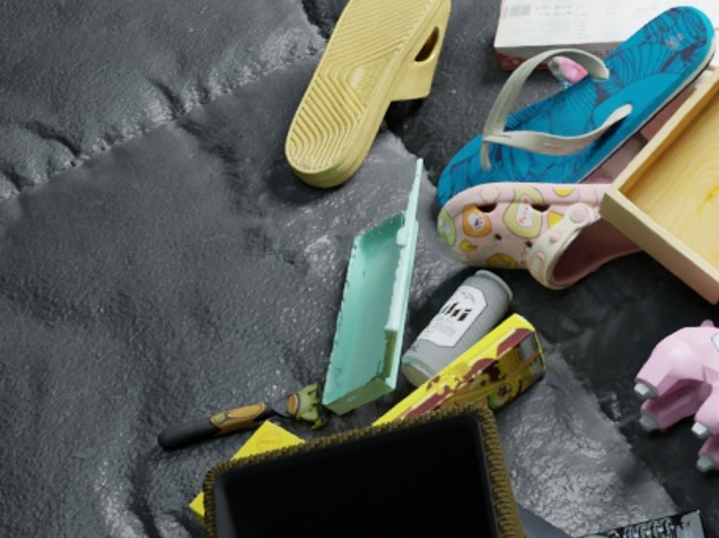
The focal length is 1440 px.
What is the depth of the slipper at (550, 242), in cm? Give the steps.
Opposite edges: (443, 240), (631, 241)
True span across the view ≈ 15.7 cm
Apparent span = √((631 - 443)² + (241 - 240)²) = 188 px
Distance = focal length × true span / apparent span = 1440 × 15.7 / 188 = 120.3 cm
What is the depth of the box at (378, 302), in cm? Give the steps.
Opposite edges: (418, 158), (369, 403)
True span across the view ≈ 20.7 cm
Apparent span = √((418 - 369)² + (403 - 158)²) = 250 px
Distance = focal length × true span / apparent span = 1440 × 20.7 / 250 = 119.2 cm
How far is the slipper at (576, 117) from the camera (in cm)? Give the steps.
Opposite edges: (439, 204), (709, 19)
True span across the view ≈ 28.4 cm
Apparent span = √((709 - 439)² + (204 - 19)²) = 327 px
Distance = focal length × true span / apparent span = 1440 × 28.4 / 327 = 125.1 cm
